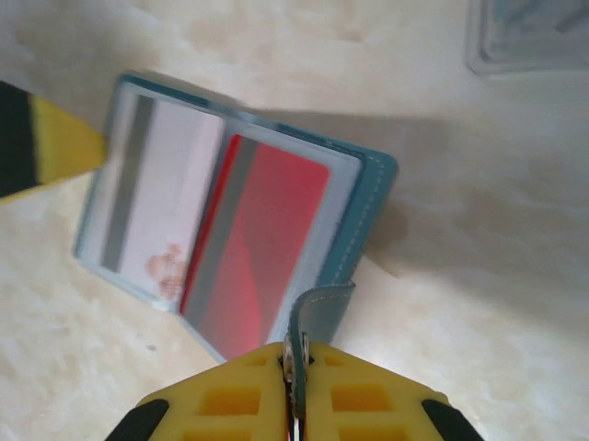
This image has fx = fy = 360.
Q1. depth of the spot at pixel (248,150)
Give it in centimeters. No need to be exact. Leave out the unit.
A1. 15

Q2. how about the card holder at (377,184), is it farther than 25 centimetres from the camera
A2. no

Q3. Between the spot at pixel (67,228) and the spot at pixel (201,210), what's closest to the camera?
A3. spot at pixel (201,210)

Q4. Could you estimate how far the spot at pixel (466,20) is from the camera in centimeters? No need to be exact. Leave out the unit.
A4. 13

